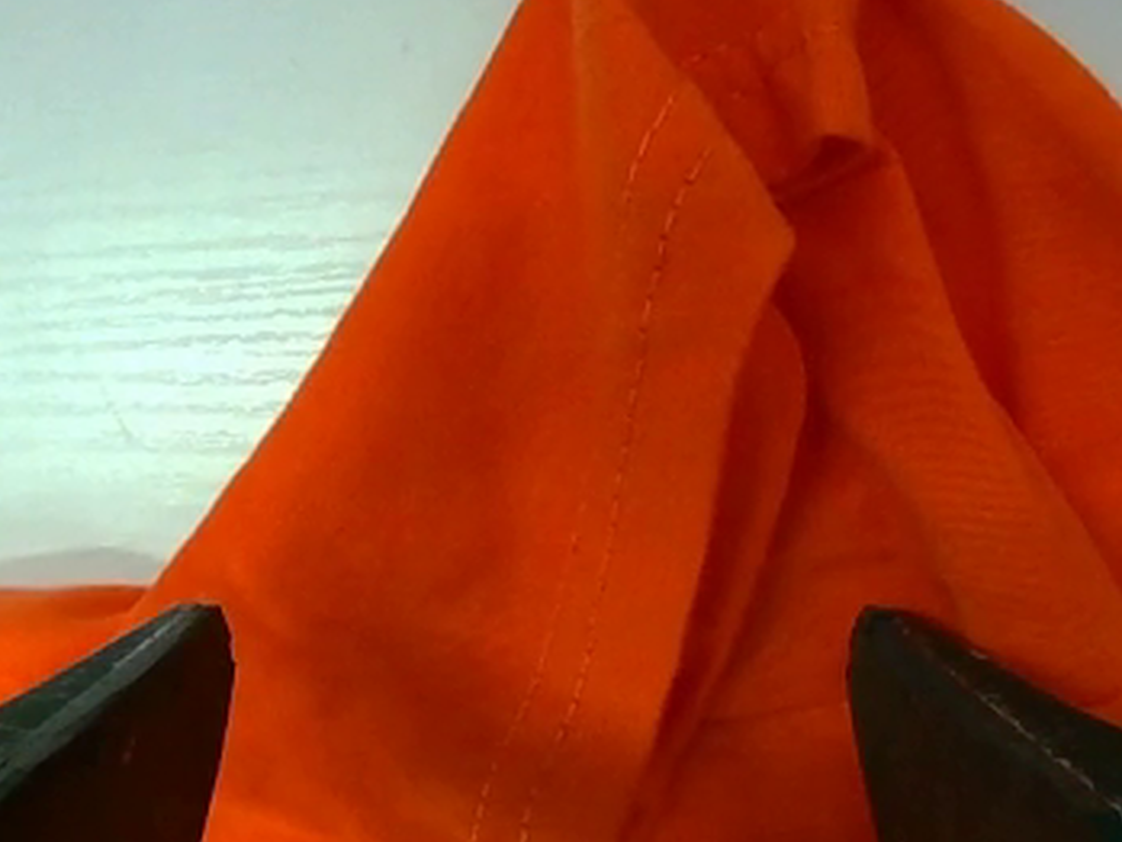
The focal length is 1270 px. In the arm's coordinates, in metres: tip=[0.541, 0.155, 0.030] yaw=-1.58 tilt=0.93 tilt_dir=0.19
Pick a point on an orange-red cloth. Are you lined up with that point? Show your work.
Orange-red cloth: pixel (753, 351)
Going straight down, the gripper lands at: (561, 625)
Error right in the picture ≈ 0.025 m
Error up in the picture ≈ 0.033 m
Picture right, in the arm's axes = (cos(yaw), sin(yaw)) = (cos(-1.58), sin(-1.58)) = (-0.009, -1.000)
Picture up, in the arm's axes = (-sin(yaw), cos(yaw)) = (1.000, -0.009)
Move = error right × picture right + error up × picture up = 0.025 × (-0.009, -1.000) + 0.033 × (1.000, -0.009) = (0.033, -0.025) m
New position = tip + move = (0.541, 0.155) + (0.033, -0.025) = (0.574, 0.130) m
Distance to move = √(0.033² + (-0.025)²) = 0.041 m
Lined up (within 0.02 m)? 0.041 ≥ 0.02, so no
